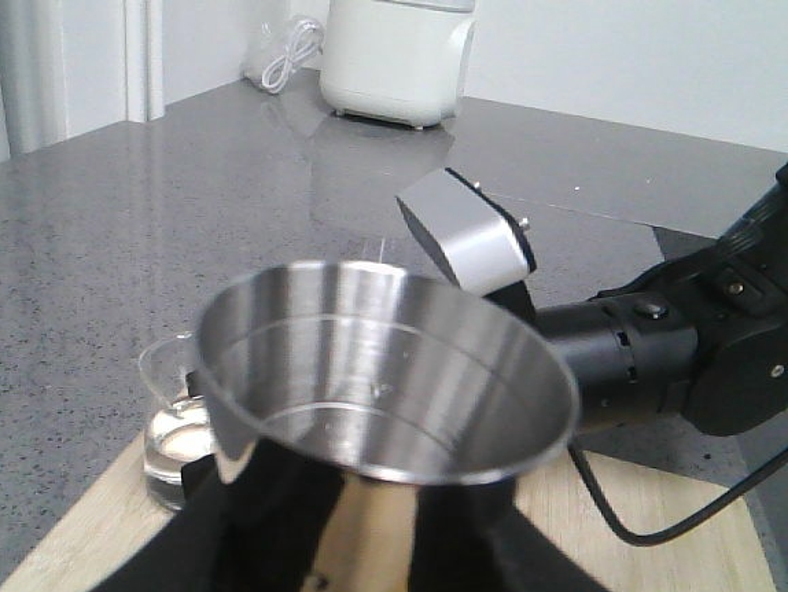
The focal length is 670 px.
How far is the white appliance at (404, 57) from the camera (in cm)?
95.3
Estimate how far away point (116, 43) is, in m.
0.781
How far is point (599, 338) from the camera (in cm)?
27.1
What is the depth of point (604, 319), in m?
0.277
